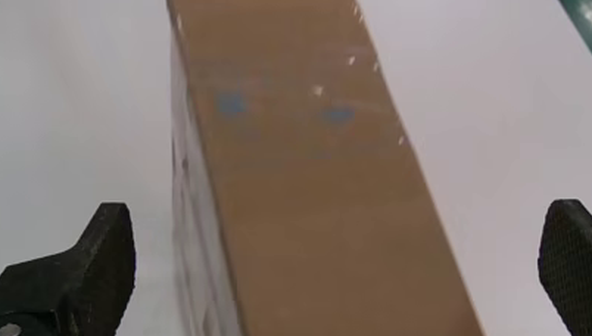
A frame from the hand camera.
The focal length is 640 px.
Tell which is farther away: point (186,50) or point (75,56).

Point (75,56)

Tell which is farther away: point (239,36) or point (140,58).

Point (140,58)

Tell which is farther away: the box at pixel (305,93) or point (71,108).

Point (71,108)

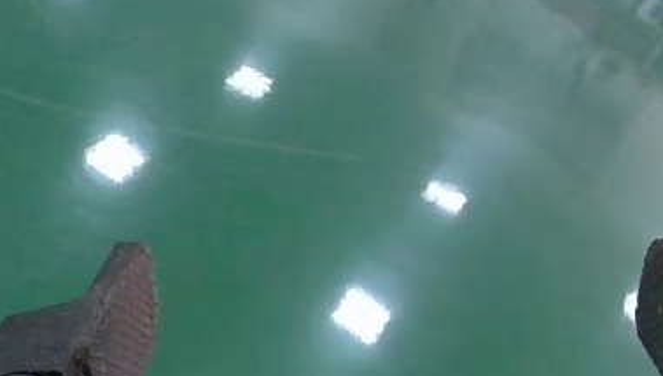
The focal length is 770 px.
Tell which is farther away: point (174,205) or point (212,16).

Point (212,16)

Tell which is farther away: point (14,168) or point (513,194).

Point (513,194)

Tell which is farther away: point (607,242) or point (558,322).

Point (607,242)

